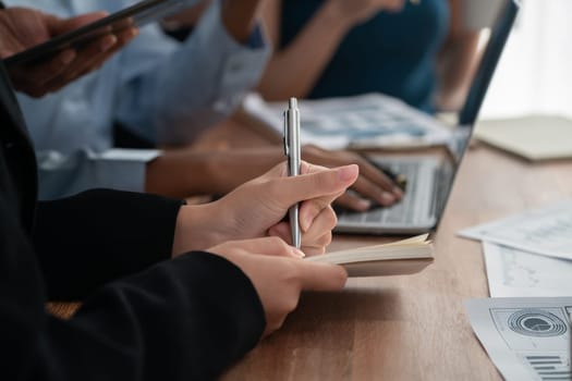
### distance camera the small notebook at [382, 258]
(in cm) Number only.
98.1

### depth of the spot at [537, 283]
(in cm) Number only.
107.4

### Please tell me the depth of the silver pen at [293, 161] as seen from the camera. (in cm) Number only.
106.4

